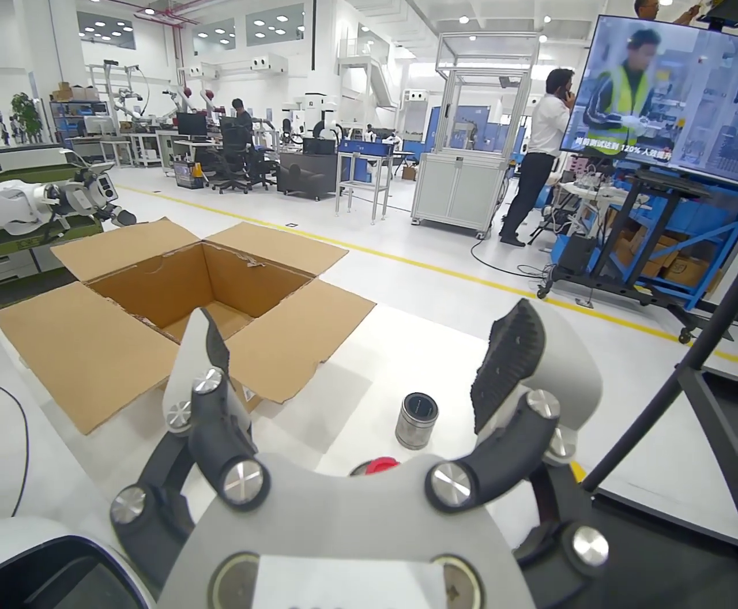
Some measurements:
depth of the spot at pixel 181,46 relative to the spot at pixel 653,354, how much more
In cm, please. Return JSON.
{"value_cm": 444}
Please report the distance between the lens and the spot at pixel 459,222. In cm, please. Return JSON.
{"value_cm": 330}
What's the straight distance from the spot at pixel 63,388 over to the spot at pixel 248,375, in cm? Return JSON.
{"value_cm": 18}
Tell me the distance between the camera and the spot at pixel 248,375. In cm, please. Return JSON.
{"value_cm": 30}
How far is the spot at pixel 181,46 located from the spot at pixel 653,354, in cm? Return JSON.
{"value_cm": 986}
Is the spot at pixel 627,275 at a shallower depth than the spot at pixel 63,388? Return JSON.
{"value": false}
